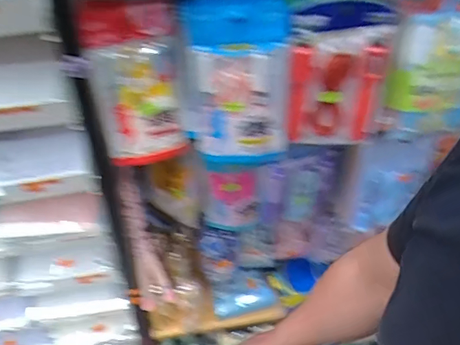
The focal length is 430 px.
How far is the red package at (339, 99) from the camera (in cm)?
72.7
